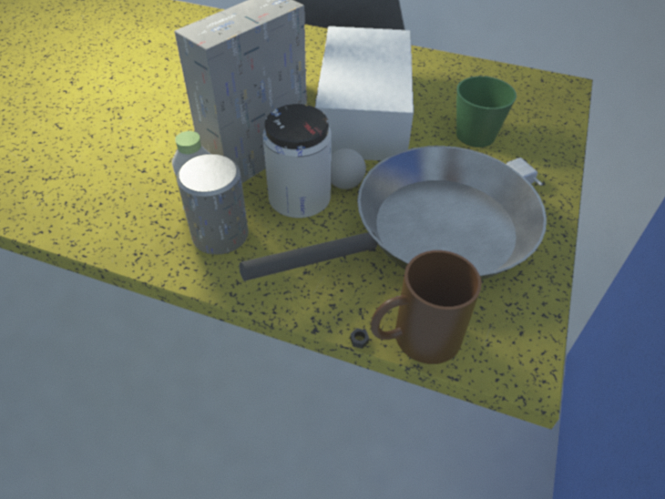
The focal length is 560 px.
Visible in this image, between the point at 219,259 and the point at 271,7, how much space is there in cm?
32.6

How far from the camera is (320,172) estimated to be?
28.15 inches

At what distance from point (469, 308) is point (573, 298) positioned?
1.332m

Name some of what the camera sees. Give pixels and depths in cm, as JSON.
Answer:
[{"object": "cup", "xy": [481, 119], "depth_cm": 82.7}, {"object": "box", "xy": [367, 90], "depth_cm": 81.7}, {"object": "pan", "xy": [434, 214], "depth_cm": 77.0}, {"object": "nut", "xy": [359, 342], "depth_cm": 62.5}]

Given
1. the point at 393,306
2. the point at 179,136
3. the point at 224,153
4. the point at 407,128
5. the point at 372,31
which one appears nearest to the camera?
the point at 393,306

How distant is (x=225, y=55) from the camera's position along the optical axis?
66.2cm

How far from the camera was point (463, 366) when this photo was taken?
618 mm

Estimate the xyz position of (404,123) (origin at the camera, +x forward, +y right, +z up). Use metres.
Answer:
(0.797, 0.103, 0.180)

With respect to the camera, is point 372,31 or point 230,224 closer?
point 230,224

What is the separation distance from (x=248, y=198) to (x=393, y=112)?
23.7 centimetres

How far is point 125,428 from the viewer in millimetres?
1438

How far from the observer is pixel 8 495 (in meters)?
1.325

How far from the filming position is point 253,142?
2.569ft

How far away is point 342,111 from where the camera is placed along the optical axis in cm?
79.0

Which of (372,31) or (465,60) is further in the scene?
(465,60)

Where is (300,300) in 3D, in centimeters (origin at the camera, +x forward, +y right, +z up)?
(67.5, -3.9, -6.1)

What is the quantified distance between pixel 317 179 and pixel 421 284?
0.648ft

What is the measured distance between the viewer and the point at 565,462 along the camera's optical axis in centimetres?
131.9
